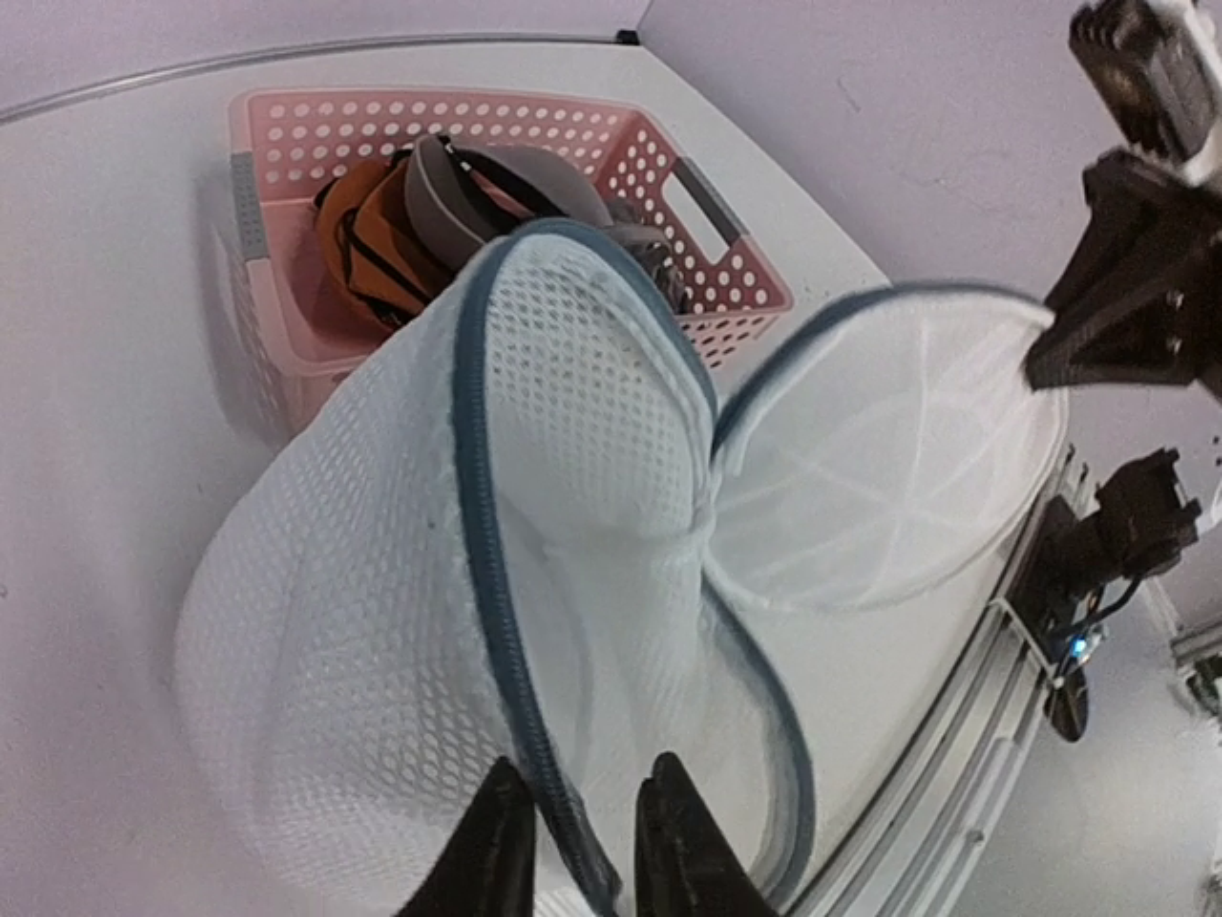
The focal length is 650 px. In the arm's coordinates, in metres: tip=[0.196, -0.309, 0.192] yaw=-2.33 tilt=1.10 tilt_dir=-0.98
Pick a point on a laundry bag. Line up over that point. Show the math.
Laundry bag: pixel (548, 415)
Spot straight below the gripper: (413, 814)
Offset right in the image ≈ -0.006 m (measured in the arm's xy plane; from this camera angle, the point appears right of the landing spot)
Offset up in the image ≈ 0.077 m
Image right, in the arm's axes = (cos(yaw), sin(yaw)) = (cos(-2.33), sin(-2.33)) = (-0.688, -0.725)
Image up, in the arm's axes = (-sin(yaw), cos(yaw)) = (0.725, -0.688)
Move = offset right × image right + offset up × image up = -0.006 × (-0.688, -0.725) + 0.077 × (0.725, -0.688) = (0.060, -0.049) m
New position = tip + move = (0.196, -0.309) + (0.060, -0.049) = (0.256, -0.358) m
Distance to move = √(0.060² + (-0.049)²) = 0.077 m
Lined up already (within 0.02 m)? 0.077 ≥ 0.02, so no
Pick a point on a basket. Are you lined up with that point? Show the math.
Basket: pixel (298, 138)
Spot straight below the gripper: (413, 814)
Offset right in the image ≈ -0.138 m
Offset up in the image ≈ 0.331 m
Image right, in the arm's axes = (cos(yaw), sin(yaw)) = (cos(-2.33), sin(-2.33)) = (-0.688, -0.725)
Image up, in the arm's axes = (-sin(yaw), cos(yaw)) = (0.725, -0.688)
Move = offset right × image right + offset up × image up = -0.138 × (-0.688, -0.725) + 0.331 × (0.725, -0.688) = (0.335, -0.128) m
New position = tip + move = (0.196, -0.309) + (0.335, -0.128) = (0.531, -0.437) m
Distance to move = √(0.335² + (-0.128)²) = 0.359 m
Lined up (within 0.02 m)? 0.359 ≥ 0.02, so no
